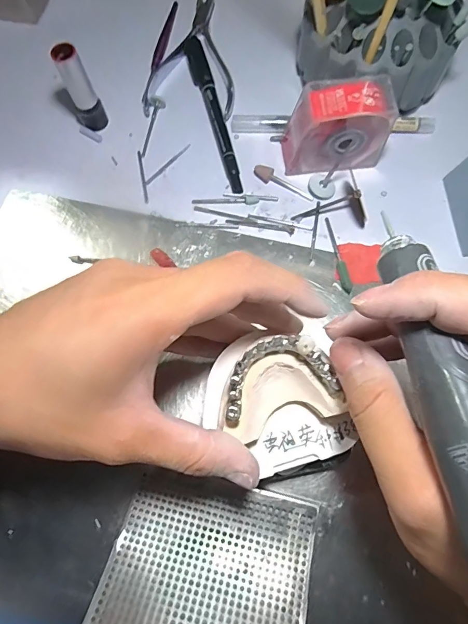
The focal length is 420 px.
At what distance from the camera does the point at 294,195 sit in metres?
0.288

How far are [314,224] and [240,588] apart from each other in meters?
0.215

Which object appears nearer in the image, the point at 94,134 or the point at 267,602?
the point at 267,602

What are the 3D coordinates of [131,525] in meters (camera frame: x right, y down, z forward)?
(-0.054, 0.111, 0.216)

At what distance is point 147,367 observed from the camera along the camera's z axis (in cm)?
16.1

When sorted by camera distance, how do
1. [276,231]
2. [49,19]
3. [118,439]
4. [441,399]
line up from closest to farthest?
1. [441,399]
2. [118,439]
3. [276,231]
4. [49,19]

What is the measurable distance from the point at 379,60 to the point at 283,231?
4.66 inches

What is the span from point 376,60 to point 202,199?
0.139 meters

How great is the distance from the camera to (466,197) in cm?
26.2

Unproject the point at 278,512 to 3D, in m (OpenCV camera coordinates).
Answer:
(0.024, 0.107, 0.221)

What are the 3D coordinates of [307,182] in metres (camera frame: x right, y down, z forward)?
(0.051, -0.090, 0.289)

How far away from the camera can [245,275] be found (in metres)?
0.159

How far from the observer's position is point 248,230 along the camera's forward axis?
280mm

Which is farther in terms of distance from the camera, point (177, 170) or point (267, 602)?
point (177, 170)

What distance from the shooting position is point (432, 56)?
10.14 inches

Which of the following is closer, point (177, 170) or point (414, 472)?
point (414, 472)

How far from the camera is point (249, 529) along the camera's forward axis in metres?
0.217

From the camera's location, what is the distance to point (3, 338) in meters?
0.155

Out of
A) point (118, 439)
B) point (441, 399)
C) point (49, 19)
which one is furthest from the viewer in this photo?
point (49, 19)

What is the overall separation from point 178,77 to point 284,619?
14.01 inches

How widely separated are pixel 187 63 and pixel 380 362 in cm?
28.7

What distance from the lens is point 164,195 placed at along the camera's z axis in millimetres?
293

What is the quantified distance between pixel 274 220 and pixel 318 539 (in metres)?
0.194
